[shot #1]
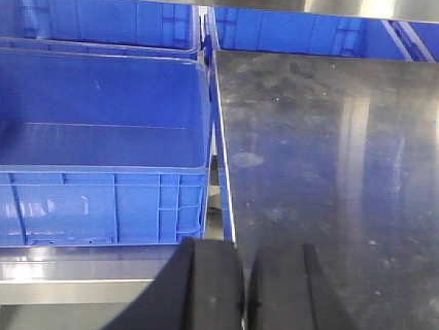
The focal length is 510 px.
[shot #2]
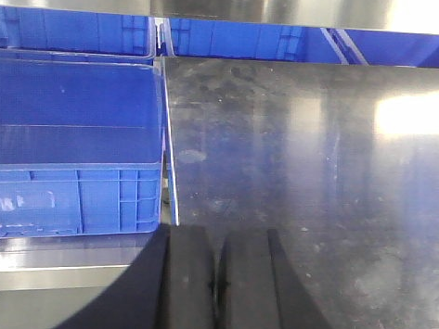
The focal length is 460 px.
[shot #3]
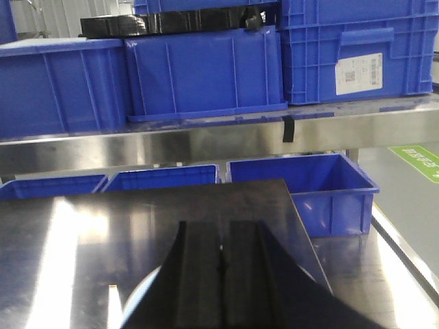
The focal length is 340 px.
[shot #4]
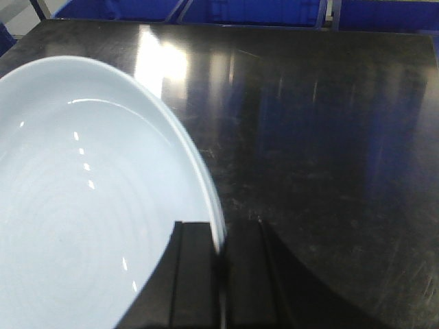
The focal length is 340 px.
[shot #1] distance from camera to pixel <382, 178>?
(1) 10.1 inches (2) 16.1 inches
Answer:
(2) 16.1 inches
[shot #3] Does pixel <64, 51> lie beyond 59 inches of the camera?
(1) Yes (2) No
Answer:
(2) No
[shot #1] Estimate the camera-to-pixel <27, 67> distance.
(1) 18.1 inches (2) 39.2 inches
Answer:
(2) 39.2 inches
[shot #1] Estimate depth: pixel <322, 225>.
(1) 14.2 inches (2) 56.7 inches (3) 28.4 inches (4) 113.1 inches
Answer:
(1) 14.2 inches
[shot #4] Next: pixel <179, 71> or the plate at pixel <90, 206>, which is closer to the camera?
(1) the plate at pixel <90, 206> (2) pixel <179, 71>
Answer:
(1) the plate at pixel <90, 206>
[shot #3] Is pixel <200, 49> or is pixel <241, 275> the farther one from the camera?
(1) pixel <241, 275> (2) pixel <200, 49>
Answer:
(2) pixel <200, 49>
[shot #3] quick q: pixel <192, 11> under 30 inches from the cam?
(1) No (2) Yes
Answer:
(2) Yes
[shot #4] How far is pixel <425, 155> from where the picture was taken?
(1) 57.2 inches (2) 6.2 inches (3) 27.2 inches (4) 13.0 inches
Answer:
(4) 13.0 inches
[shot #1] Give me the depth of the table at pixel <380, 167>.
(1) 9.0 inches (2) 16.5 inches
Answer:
(2) 16.5 inches
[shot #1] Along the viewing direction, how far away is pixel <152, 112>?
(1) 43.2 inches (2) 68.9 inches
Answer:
(1) 43.2 inches
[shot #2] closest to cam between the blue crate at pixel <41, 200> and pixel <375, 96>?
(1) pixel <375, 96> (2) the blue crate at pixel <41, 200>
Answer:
(1) pixel <375, 96>
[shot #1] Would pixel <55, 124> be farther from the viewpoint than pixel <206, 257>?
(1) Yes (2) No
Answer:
(1) Yes
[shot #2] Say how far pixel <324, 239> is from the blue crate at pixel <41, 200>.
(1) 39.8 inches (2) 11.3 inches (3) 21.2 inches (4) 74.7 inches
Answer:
(3) 21.2 inches
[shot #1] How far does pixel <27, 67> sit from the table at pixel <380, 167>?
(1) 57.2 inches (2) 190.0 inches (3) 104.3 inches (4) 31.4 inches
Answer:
(4) 31.4 inches
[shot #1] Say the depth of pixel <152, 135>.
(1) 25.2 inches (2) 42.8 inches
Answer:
(2) 42.8 inches
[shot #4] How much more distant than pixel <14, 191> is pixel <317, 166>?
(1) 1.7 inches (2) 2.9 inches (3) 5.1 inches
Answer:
(3) 5.1 inches
